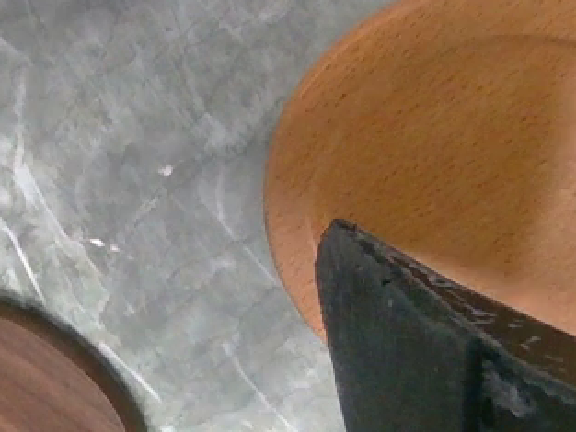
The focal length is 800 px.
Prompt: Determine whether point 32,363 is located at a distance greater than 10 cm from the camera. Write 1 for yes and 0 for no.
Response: 1

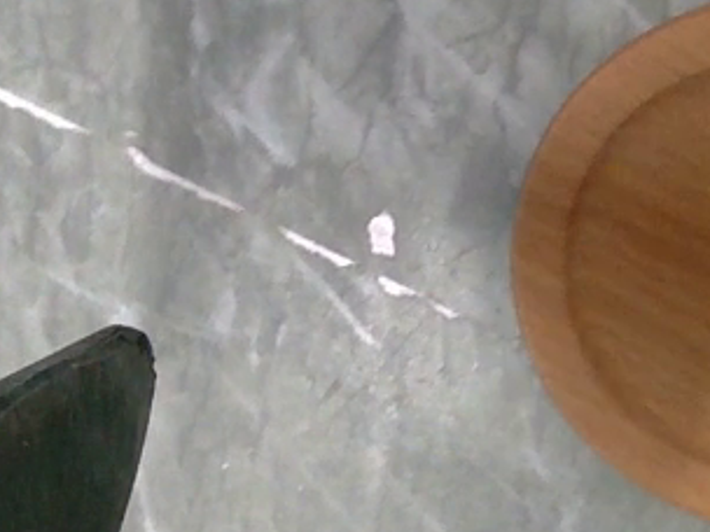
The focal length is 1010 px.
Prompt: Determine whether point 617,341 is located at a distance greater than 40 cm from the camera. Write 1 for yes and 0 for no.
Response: 0

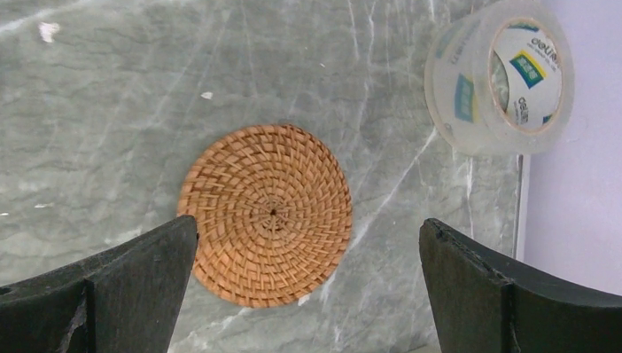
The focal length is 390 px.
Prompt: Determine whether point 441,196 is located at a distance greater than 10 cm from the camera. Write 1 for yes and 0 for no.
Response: 1

